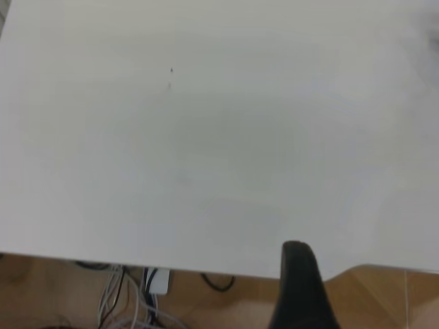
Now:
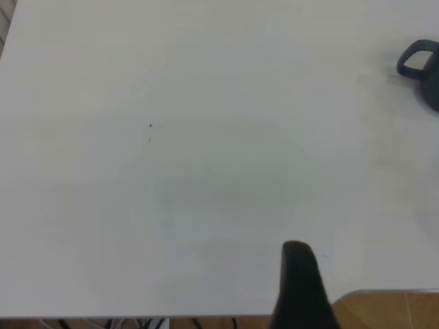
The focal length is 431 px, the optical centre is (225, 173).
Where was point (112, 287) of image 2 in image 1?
[118, 234]
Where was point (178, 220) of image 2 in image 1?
[190, 173]
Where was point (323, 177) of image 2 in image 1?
[345, 145]
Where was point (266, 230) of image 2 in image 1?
[279, 193]
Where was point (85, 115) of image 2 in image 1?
[101, 51]
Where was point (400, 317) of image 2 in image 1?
[395, 280]
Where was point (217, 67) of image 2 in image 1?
[247, 12]
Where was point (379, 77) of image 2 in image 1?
[420, 42]
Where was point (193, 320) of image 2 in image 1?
hidden
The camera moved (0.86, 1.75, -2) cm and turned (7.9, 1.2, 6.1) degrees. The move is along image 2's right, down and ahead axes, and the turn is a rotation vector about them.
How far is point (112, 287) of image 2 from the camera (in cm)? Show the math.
In image 1: (118, 234)
Lens distortion: small
With the camera's turn undone = (118, 234) rotated by (-7.9, -1.2, -6.1) degrees = (115, 309)
Disparity in y = 309 − 287 = 22 px
Pixels from centre = 309 − 173 = 136 px
Depth = (focal length × move down − pixels from centre × move ahead) ÷ disparity = (431 × 1.75 − 136 × (-2)) ÷ 22 = (754.25 − (-272)) ÷ 22 = 1026.25 ÷ 22 = 46.6 cm
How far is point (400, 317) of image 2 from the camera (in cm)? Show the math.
In image 1: (395, 280)
Lens distortion: small
With the camera's turn undone = (395, 280) rotated by (-7.9, -1.2, -6.1) degrees = (406, 325)
Disparity in y = 325 − 317 = 8 px, too small to triangulate
Depth by eye ≈ 123.7 cm
